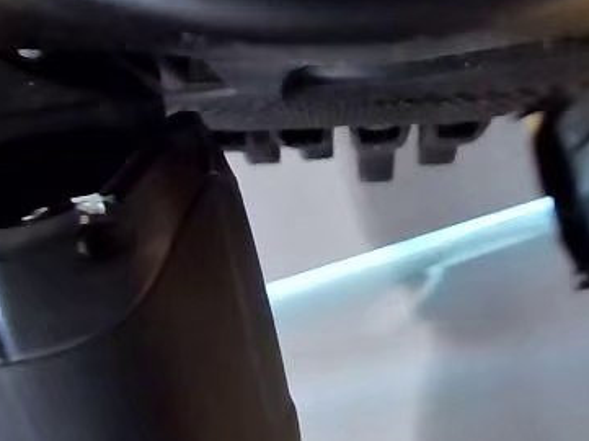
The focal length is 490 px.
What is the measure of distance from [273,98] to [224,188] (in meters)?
0.021

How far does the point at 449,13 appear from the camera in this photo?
0.209 feet

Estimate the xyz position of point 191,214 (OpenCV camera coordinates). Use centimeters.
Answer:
(-1.3, -0.1, 6.1)

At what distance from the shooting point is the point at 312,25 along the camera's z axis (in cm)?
6.4

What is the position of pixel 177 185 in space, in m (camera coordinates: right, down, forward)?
(-0.014, -0.004, 0.060)

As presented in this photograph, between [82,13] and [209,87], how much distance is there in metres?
0.022

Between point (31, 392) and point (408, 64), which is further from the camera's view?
point (408, 64)

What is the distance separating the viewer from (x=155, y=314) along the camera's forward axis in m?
0.055

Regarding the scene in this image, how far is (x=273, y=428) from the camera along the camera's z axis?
79mm

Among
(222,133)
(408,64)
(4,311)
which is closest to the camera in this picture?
(4,311)

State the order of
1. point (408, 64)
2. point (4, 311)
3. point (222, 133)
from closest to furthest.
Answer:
point (4, 311) < point (408, 64) < point (222, 133)

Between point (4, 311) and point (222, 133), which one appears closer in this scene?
point (4, 311)

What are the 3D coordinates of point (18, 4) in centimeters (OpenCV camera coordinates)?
(-3.6, -2.8, 6.3)

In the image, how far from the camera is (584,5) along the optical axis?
0.208 ft

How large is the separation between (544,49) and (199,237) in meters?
0.057

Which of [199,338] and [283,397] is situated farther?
[283,397]

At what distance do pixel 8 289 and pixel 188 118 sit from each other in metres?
0.042

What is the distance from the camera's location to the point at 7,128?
0.234ft

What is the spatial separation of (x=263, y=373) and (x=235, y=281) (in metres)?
0.017

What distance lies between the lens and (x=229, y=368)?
0.212 ft

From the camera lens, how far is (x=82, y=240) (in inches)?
2.04

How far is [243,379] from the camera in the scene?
68 millimetres
